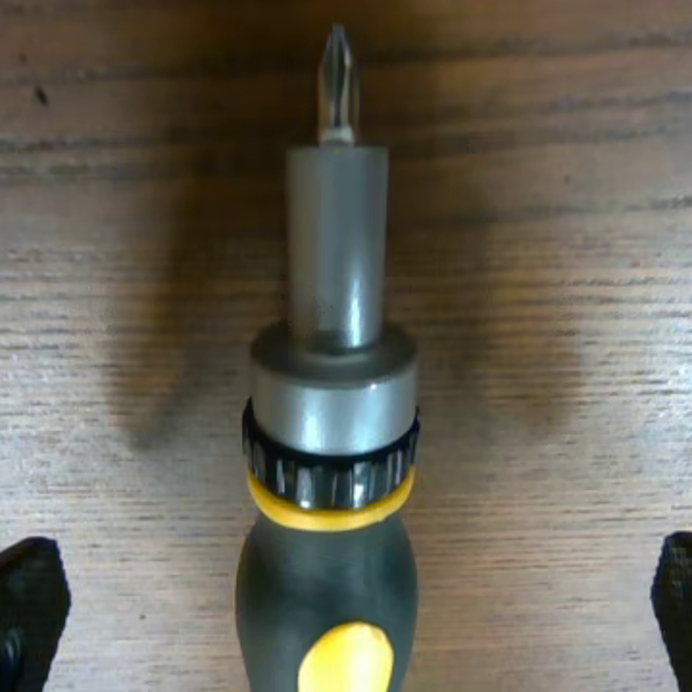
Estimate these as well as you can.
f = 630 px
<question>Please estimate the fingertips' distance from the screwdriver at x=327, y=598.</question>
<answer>0.8 cm</answer>
